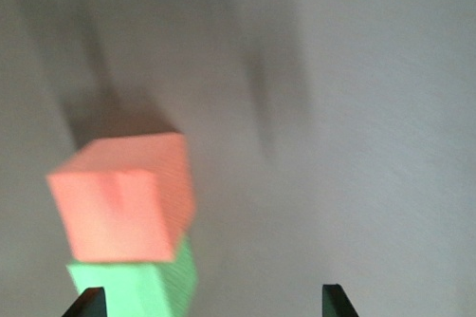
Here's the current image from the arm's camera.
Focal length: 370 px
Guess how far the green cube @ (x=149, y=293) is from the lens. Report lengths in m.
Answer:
0.231 metres
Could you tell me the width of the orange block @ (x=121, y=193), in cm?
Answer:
8.4 centimetres
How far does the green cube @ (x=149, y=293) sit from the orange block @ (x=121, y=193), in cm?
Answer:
7.3 centimetres
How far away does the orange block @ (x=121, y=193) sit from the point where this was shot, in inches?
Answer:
7.9 inches
